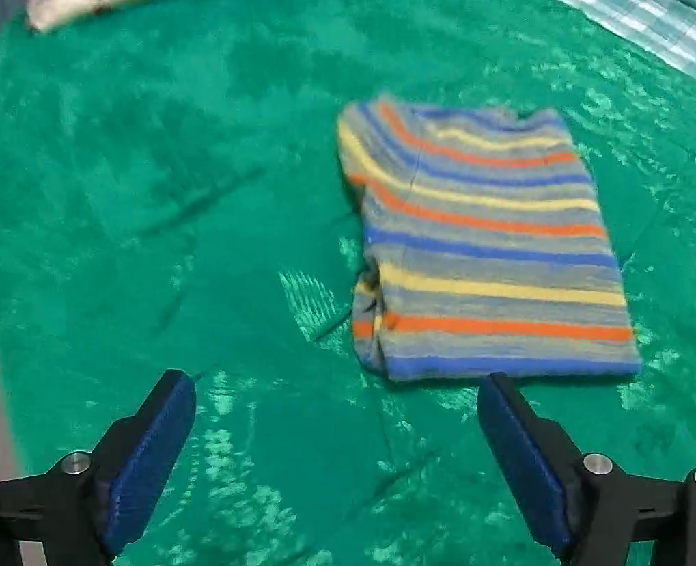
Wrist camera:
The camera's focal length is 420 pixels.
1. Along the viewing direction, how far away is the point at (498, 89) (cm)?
39.8 cm
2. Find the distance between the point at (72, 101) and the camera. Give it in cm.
33.8 cm
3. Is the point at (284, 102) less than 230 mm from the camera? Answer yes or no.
no
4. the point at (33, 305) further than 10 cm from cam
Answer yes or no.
yes
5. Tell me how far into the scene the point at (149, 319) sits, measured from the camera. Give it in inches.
8.5 in
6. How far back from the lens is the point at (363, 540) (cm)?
16.4 cm
